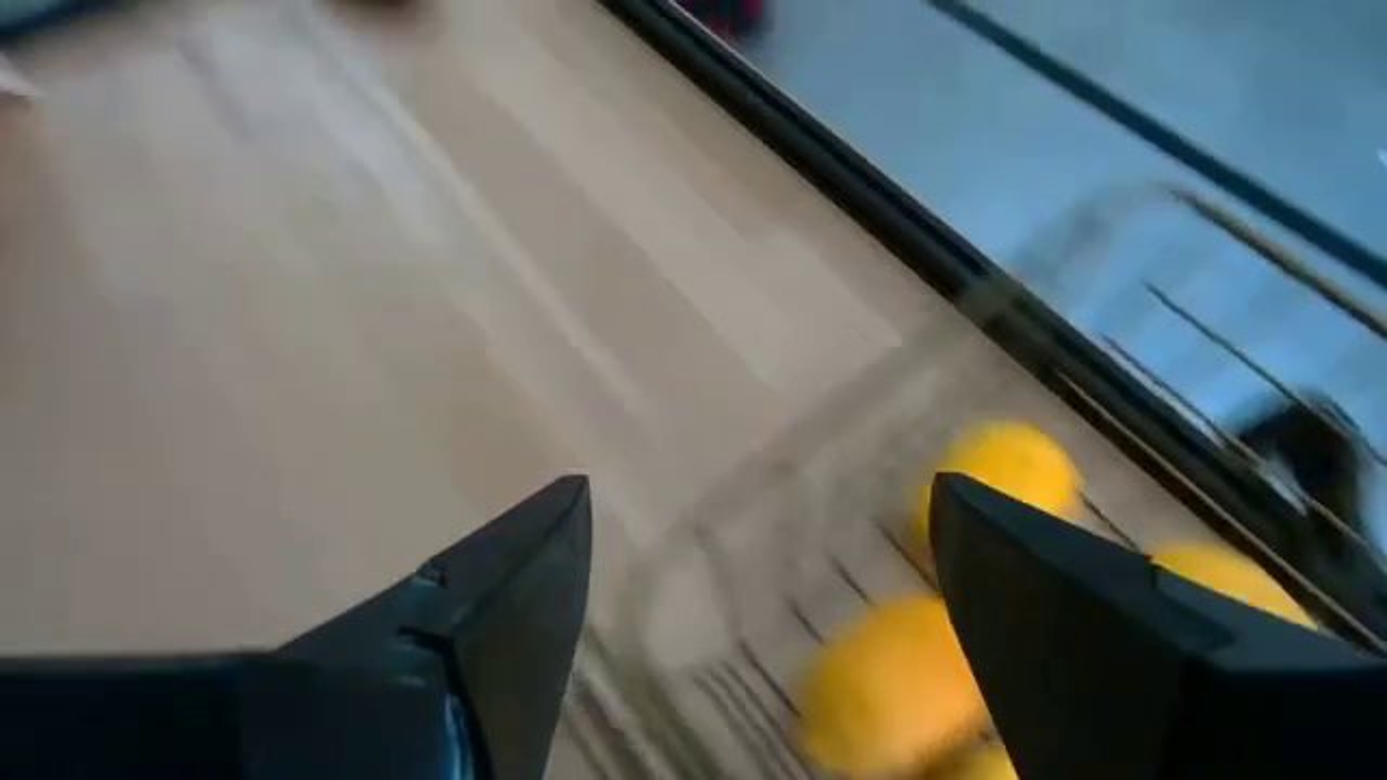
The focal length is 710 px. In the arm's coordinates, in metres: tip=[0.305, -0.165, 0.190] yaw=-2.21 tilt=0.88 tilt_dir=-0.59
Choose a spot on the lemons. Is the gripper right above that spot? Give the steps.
Lemons: pixel (900, 672)
Going straight down, the gripper lands at: (742, 676)
Gap right in the picture ≈ 0.052 m
Gap up in the picture ≈ -0.005 m
Picture right, in the arm's axes = (cos(yaw), sin(yaw)) = (cos(-2.21), sin(-2.21)) = (-0.597, -0.803)
Picture up, in the arm's axes = (-sin(yaw), cos(yaw)) = (0.803, -0.597)
Move = gap right × picture right + gap up × picture up = 0.052 × (-0.597, -0.803) + (-0.005) × (0.803, -0.597) = (-0.035, -0.039) m
New position = tip + move = (0.305, -0.165) + (-0.035, -0.039) = (0.270, -0.204) m
Length of the move = √((-0.035)² + (-0.039)²) = 0.052 m
Lined up (within 0.02 m)? 0.052 ≥ 0.02, so no
